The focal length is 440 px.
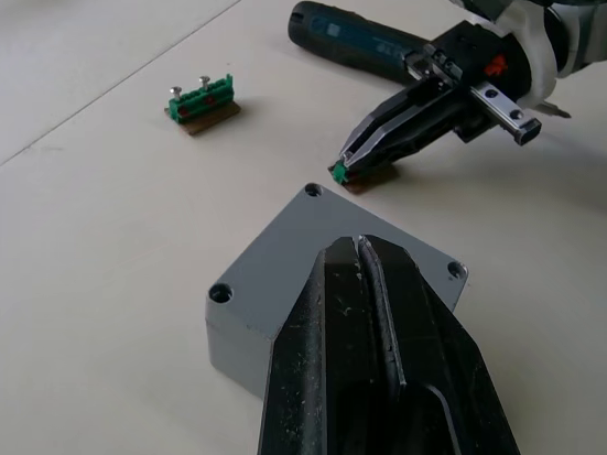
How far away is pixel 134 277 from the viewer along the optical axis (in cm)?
21.4

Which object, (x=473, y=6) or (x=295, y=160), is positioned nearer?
(x=473, y=6)

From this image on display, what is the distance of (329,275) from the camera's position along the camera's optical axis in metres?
0.073

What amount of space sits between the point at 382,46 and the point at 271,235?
0.752 ft

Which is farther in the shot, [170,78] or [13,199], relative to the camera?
[170,78]

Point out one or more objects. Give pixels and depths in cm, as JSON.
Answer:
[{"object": "electric screwdriver", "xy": [354, 38], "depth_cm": 33.6}]

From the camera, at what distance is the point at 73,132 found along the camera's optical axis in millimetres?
268

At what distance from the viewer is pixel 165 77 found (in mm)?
314

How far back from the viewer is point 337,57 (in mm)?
352

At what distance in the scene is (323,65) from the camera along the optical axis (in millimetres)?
356

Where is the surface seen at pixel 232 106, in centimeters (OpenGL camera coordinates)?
(-4.9, 8.4, -30.1)

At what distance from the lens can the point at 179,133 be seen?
281 mm

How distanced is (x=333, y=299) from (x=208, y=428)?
0.445ft

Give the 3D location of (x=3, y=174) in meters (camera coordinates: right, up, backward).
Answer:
(-0.166, 0.029, -0.241)

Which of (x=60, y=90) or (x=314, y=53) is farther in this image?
(x=314, y=53)

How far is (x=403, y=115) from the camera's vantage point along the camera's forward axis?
0.251m

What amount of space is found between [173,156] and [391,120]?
134 mm

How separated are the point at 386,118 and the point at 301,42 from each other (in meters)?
0.136
